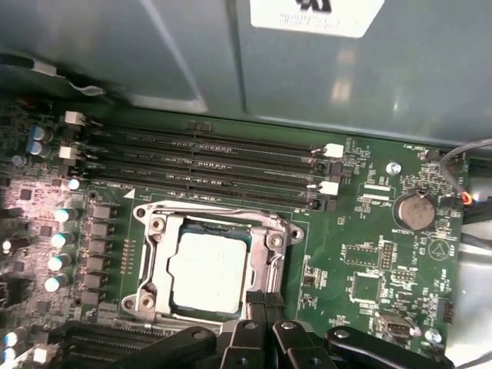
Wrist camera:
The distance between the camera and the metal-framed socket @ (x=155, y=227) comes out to 18 cm.
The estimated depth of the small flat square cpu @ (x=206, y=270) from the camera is 18 cm.
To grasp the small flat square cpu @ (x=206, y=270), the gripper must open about 4 cm.
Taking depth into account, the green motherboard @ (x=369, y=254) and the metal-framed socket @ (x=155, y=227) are 13 cm apart.
